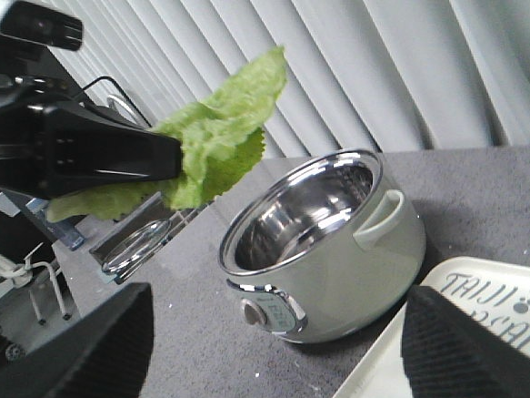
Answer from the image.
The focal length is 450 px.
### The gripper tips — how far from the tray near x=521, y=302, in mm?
That's about 385 mm.

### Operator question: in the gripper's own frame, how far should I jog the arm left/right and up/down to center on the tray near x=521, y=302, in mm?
Go 228 mm to the right and 168 mm down.

